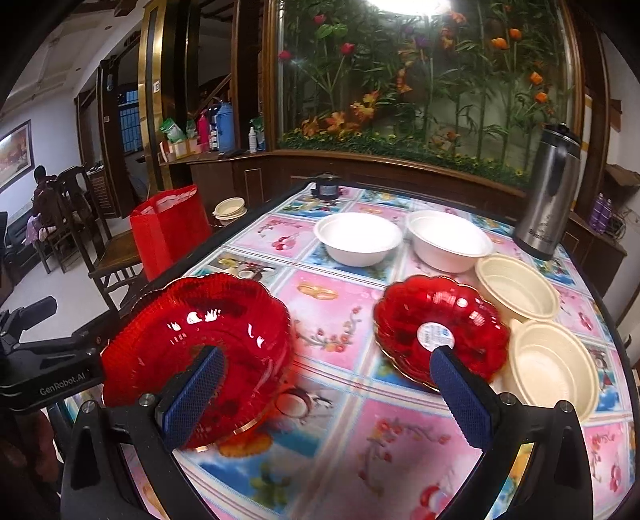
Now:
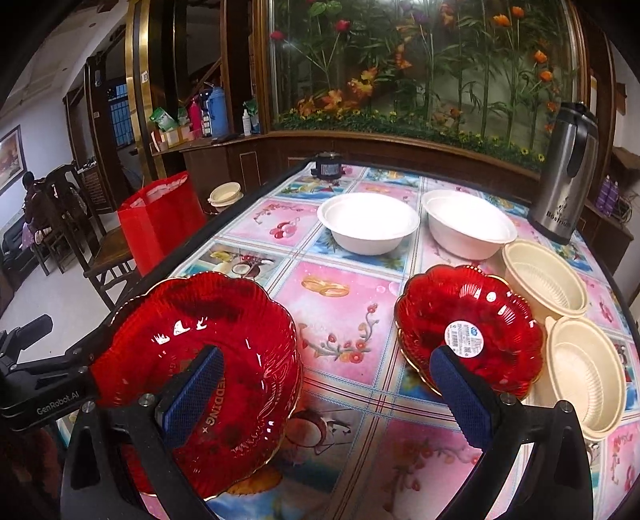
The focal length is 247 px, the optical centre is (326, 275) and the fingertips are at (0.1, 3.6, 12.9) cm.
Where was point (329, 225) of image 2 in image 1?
[324, 240]
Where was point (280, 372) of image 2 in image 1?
[276, 356]
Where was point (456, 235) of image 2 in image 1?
[435, 251]
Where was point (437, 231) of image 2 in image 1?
[419, 247]
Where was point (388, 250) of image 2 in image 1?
[373, 263]
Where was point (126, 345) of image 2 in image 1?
[138, 332]
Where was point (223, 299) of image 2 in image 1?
[230, 299]
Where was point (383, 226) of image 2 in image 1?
[370, 241]
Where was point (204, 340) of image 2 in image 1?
[212, 330]
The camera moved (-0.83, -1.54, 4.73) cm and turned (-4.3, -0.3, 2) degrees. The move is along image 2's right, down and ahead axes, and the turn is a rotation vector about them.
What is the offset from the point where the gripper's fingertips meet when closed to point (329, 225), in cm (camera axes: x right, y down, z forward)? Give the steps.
Same point in image 1: (324, 240)
Lens distortion: small
Without the rotation = (324, 240) rotated by (4.3, 0.3, -2) degrees = (324, 221)
Disparity in x = 324 - 329 = -5 px, too small to triangulate
Depth by eye ~ 28.2 cm
Right of the camera = (x - centre x) * depth / focal length = (329 - 326) * 28.2 / 247 = 0.3 cm
Down from the camera = (y - centre y) * depth / focal length = (225 - 275) * 28.2 / 247 = -5.7 cm
From the fingertips = (right, down, depth) - fingertips = (0.3, -5.7, 28.2) - (0.1, 3.6, 12.9) = (0.2, -9.3, 15.3) cm
Is that point where the fingertips would close? no
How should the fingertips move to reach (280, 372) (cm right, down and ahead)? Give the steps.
Same point in image 1: (276, 356)
Lens distortion: too large to triangulate
Depth by eye ~ 16.5 cm
Right of the camera ~ -3.3 cm
Down from the camera ~ 7.0 cm
From the fingertips = (right, down, depth) - fingertips = (-3.3, 7.0, 16.5) - (0.1, 3.6, 12.9) = (-3.4, 3.4, 3.6) cm
Is that point where the fingertips would close? no
